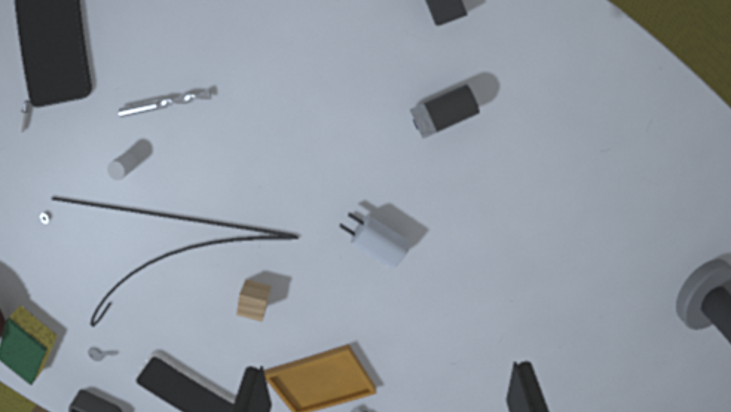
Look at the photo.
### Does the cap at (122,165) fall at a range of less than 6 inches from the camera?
No

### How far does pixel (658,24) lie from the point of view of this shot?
43.2 inches

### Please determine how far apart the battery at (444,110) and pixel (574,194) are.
6.1 inches

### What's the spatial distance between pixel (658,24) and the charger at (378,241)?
48.4 inches

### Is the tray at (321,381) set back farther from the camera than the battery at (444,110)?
Yes

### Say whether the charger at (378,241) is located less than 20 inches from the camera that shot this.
Yes

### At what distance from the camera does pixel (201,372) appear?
19.2 inches

